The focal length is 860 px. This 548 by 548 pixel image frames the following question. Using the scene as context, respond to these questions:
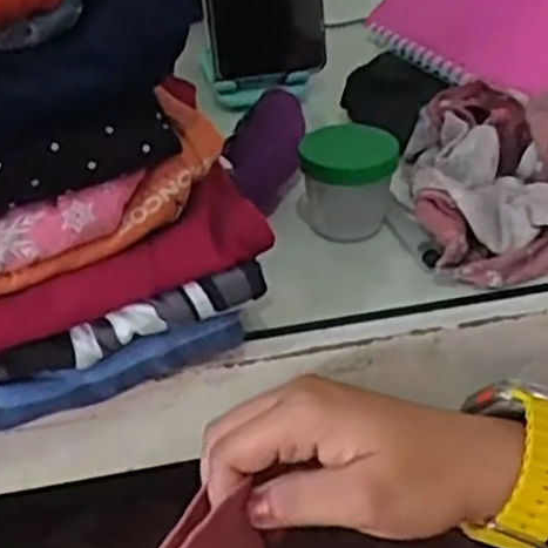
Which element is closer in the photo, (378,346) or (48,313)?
(48,313)

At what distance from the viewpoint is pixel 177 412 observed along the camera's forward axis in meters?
0.392

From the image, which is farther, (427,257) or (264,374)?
(427,257)

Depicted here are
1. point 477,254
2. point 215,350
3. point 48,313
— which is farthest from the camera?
point 477,254

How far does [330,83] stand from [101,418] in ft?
1.137

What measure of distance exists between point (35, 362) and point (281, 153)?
0.228 meters

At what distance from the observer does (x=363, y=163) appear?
430 millimetres

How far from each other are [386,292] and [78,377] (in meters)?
0.163

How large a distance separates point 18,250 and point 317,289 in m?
0.169

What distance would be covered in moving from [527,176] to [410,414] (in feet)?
0.538

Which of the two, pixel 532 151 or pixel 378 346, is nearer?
pixel 378 346

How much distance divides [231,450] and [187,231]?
93mm

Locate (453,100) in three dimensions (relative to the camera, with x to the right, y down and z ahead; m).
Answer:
(0.100, -0.097, 0.491)

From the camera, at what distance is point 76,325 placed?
0.340 meters

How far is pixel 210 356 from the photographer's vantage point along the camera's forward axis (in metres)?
0.375

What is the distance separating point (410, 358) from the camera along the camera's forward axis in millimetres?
405

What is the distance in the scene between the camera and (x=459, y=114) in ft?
1.590

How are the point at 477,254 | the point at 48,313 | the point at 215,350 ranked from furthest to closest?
the point at 477,254 → the point at 215,350 → the point at 48,313

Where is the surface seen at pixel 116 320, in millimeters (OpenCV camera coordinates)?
(-63, 19, 343)

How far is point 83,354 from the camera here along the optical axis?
1.132 feet

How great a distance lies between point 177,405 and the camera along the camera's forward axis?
0.390 meters

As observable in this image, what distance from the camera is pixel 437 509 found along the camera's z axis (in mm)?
339

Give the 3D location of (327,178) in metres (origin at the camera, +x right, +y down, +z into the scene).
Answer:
(0.027, -0.047, 0.432)
